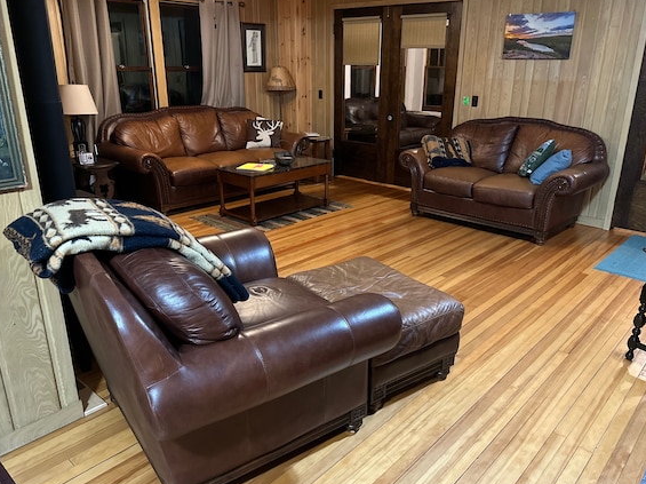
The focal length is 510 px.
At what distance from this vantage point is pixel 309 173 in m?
5.21

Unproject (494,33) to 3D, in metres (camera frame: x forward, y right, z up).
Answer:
(5.35, 1.82, 2.21)

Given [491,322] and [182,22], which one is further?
[182,22]

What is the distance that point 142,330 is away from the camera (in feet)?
4.72

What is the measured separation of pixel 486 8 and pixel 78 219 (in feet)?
16.8

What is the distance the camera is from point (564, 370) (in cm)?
261

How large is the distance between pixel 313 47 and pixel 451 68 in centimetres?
215

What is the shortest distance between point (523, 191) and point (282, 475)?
3.41 meters

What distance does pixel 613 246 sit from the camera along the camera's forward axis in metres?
4.49

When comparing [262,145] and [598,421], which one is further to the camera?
[262,145]

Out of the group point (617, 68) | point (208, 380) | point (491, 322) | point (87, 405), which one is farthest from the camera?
point (617, 68)

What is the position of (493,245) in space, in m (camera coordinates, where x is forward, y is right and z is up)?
(4.48, 1.52, -0.03)

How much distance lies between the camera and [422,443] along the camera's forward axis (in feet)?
6.85

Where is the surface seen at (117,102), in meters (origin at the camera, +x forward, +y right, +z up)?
(5.52, -2.21, 1.50)

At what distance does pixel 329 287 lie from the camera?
7.97 feet

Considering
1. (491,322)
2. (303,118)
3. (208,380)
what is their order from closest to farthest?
1. (208,380)
2. (491,322)
3. (303,118)

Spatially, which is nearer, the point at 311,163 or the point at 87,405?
the point at 87,405

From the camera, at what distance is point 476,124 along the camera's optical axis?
545 centimetres

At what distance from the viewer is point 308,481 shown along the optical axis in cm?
189

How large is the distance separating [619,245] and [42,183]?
14.9ft

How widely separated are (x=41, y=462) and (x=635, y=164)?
16.9 ft

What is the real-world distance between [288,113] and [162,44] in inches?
75.9

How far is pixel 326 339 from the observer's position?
5.66ft
